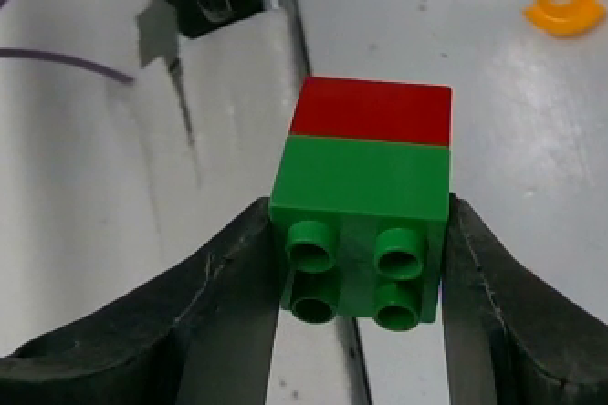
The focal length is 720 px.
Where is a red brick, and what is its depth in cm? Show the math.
Location: (373, 110)
Endpoints: (298, 105), (451, 116)
Span in pixels = sqrt((451 - 298)**2 + (116 - 105)**2) = 153 px
Real span ~ 3.1 cm
Distance from the camera = focal length * real span / span in pixels = 720 * 3.1 / 153 = 14.6 cm
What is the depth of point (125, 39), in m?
0.560
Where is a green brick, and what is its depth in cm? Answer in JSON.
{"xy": [358, 212], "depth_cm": 12.4}
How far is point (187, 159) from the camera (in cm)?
50.5
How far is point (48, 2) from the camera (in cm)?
60.7
